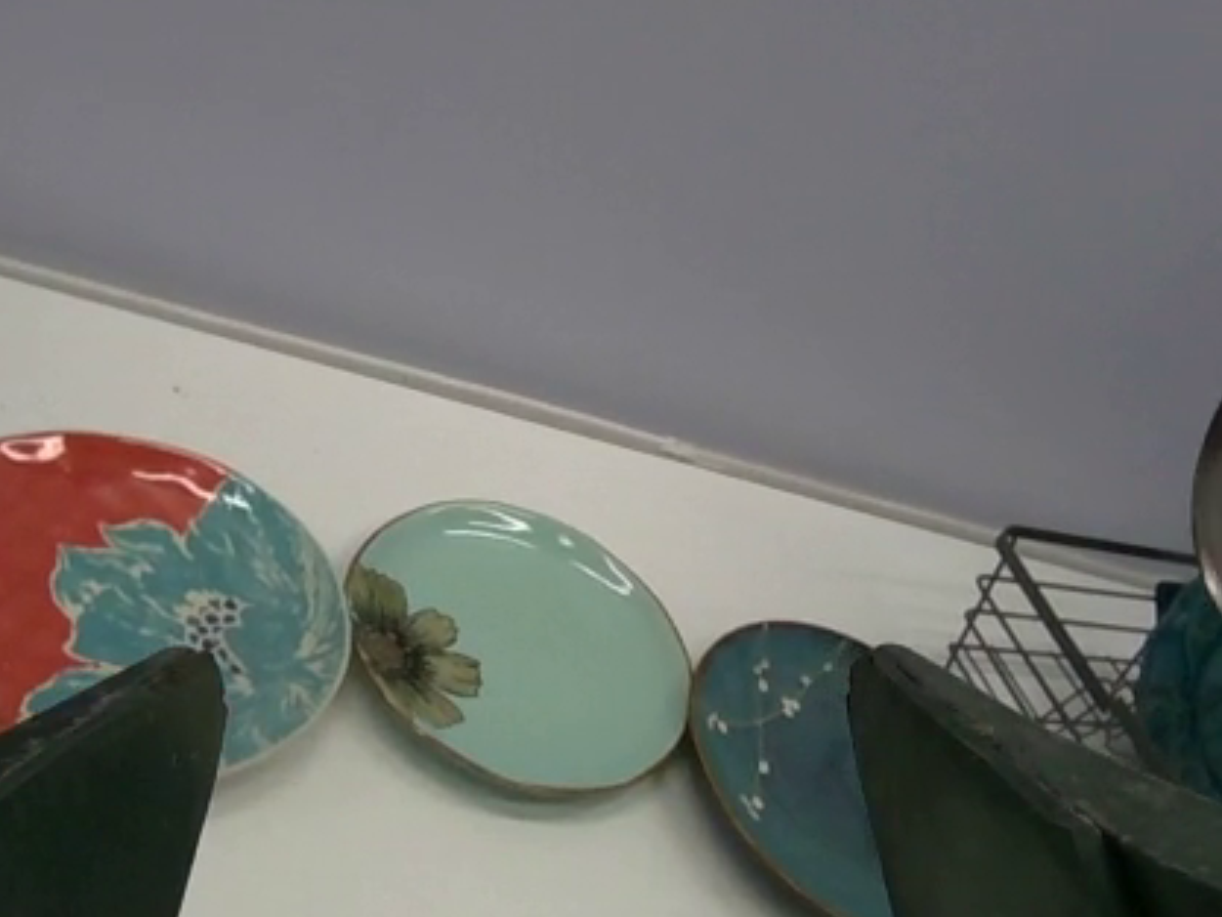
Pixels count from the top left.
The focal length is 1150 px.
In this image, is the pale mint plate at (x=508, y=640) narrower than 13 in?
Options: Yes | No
Yes
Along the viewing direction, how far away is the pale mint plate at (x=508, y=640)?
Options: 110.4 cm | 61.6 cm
61.6 cm
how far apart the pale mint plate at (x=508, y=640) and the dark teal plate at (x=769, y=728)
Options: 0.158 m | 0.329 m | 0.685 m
0.158 m
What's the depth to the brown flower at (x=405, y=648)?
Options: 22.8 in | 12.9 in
22.8 in
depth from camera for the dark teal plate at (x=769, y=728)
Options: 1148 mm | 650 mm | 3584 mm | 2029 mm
650 mm
